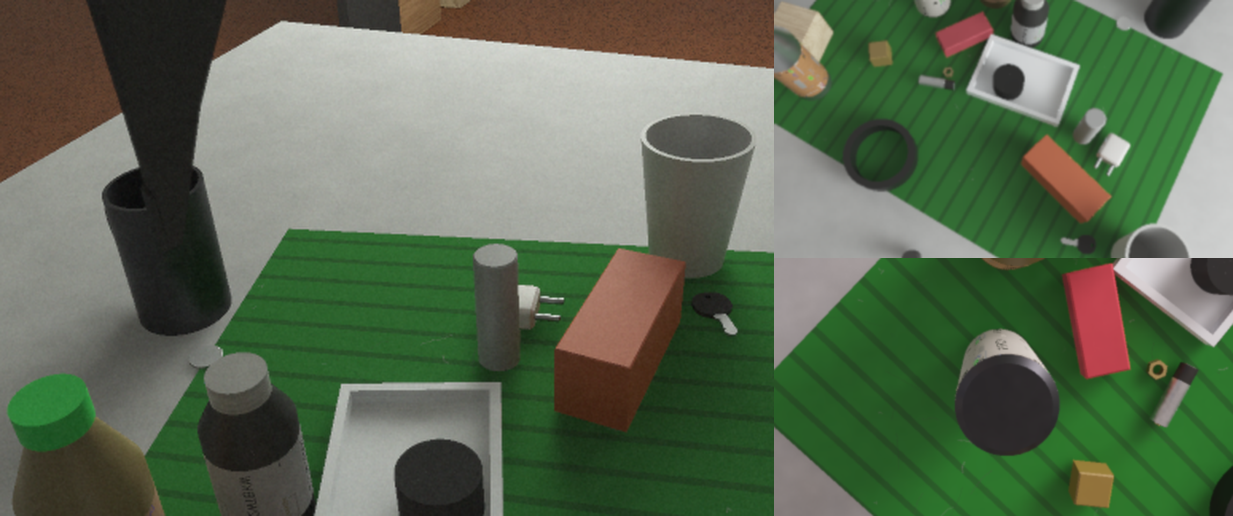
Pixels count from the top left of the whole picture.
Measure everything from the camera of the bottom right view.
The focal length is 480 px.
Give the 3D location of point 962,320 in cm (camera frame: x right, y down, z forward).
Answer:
(-3.1, -5.0, 36.2)

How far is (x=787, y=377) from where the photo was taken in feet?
1.199

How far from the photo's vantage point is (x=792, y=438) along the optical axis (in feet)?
1.234

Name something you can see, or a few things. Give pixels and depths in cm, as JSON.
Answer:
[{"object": "can", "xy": [1005, 396], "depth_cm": 23.8}, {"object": "block", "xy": [1096, 320], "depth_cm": 34.4}, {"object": "battery", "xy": [1174, 395], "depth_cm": 36.8}, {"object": "nut", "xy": [1161, 369], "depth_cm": 37.5}]

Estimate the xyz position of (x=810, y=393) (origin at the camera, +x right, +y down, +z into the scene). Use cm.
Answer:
(-15.0, 0.5, 36.9)

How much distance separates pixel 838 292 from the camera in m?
0.354

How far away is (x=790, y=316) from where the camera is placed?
356mm

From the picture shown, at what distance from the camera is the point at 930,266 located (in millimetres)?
353

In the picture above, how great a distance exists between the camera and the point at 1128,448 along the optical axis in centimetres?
39.0

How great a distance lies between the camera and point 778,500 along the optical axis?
1.271ft

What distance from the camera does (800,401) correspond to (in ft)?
1.214
